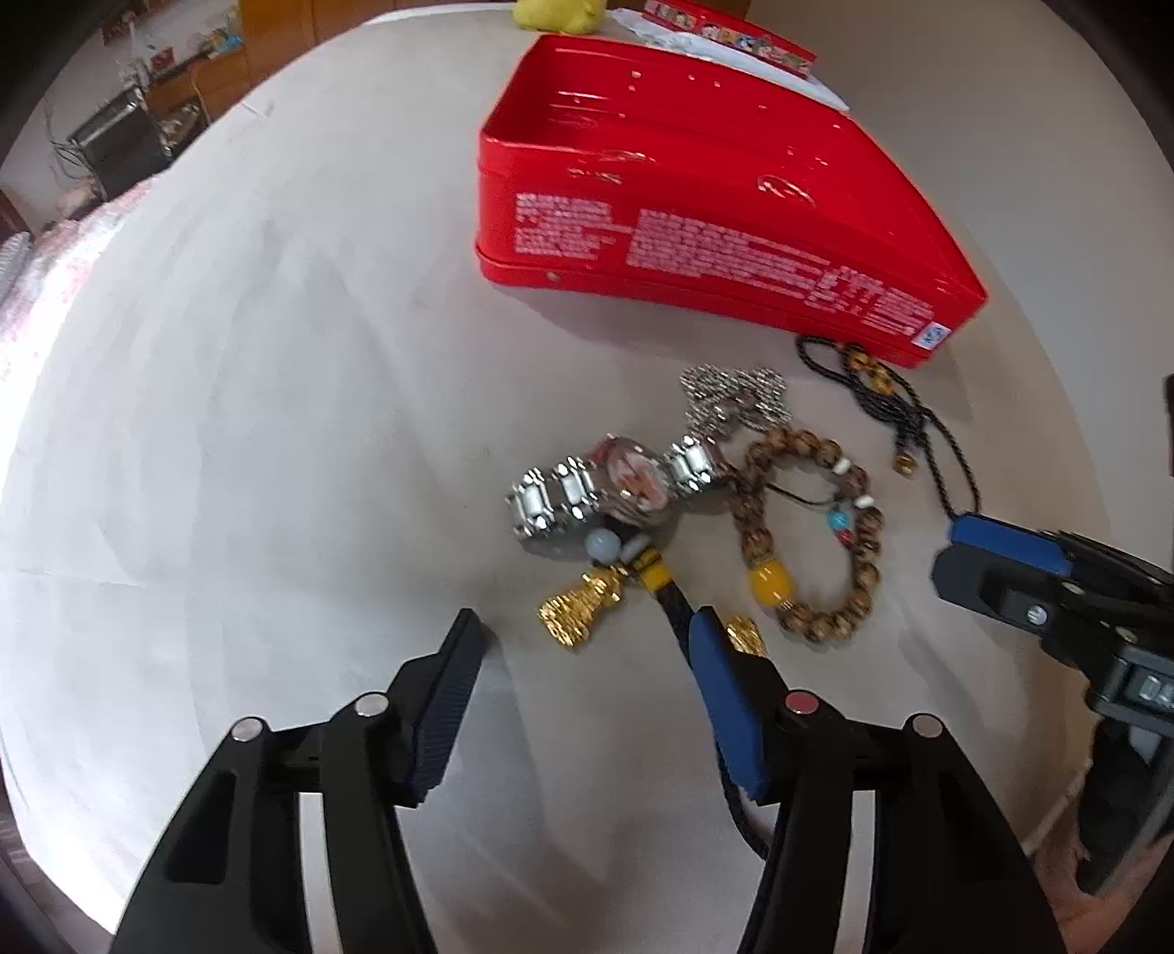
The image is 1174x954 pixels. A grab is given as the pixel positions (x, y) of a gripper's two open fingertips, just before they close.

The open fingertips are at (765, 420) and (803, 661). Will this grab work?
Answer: Yes

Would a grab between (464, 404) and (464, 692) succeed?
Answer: No

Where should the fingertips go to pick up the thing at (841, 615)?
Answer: [[703, 425], [743, 638]]

